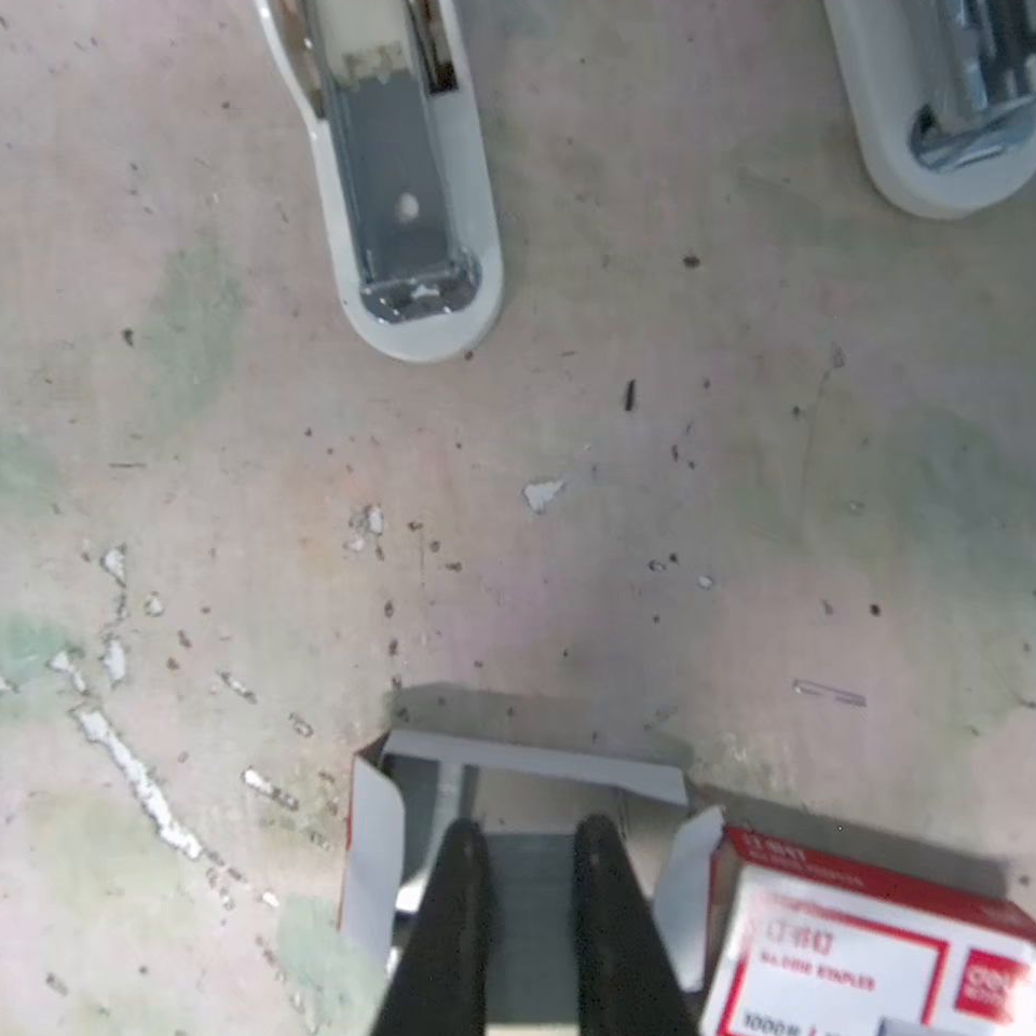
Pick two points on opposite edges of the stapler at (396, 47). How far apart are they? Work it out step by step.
Actual size ≈ 2.8 cm
Edges: (280, 72), (461, 34)
Size in the image = √((461 - 280)² + (72 - 34)²) = 185 px
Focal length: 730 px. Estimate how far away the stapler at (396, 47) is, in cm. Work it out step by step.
Depth = focal length · actual size / size in the image = 730 · 2.8 / 185 = 11.0 cm
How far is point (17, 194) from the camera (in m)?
0.13
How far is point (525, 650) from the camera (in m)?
0.13
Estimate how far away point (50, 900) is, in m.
0.13
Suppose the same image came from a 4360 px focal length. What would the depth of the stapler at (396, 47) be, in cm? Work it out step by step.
Depth = focal length · actual size / size in the image = 4360 · 2.8 / 185 = 66.0 cm
